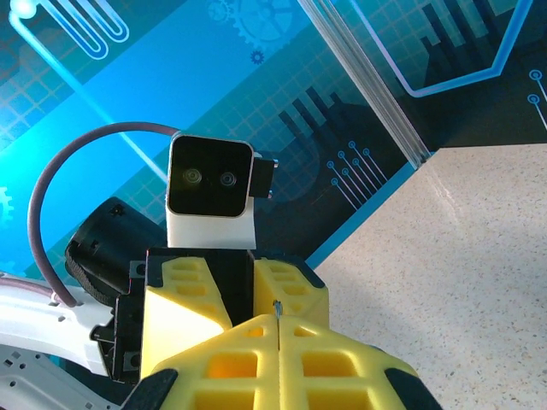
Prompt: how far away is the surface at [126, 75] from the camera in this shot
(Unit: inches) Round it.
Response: roughly 26 in

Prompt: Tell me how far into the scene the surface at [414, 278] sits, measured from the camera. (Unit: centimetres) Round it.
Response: roughly 52 cm

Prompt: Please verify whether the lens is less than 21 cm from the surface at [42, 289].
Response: no

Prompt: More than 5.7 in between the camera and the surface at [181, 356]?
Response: no

